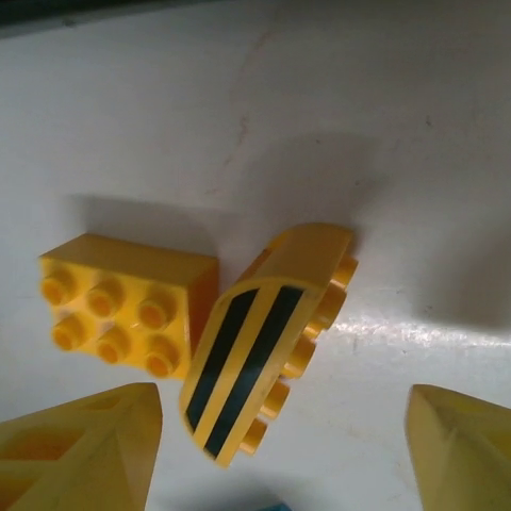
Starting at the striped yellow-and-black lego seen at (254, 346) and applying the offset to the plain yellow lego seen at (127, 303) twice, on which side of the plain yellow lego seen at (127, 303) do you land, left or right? left
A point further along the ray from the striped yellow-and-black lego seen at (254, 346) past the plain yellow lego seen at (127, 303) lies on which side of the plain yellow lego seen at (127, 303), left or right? left
